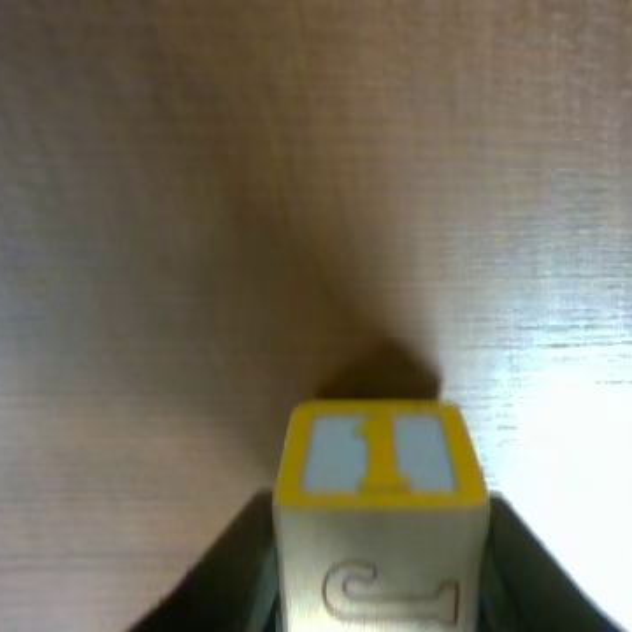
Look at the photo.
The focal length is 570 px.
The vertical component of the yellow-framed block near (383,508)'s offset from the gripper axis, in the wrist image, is 0.7 inches up.
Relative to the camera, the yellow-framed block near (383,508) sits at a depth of 2.9 inches.
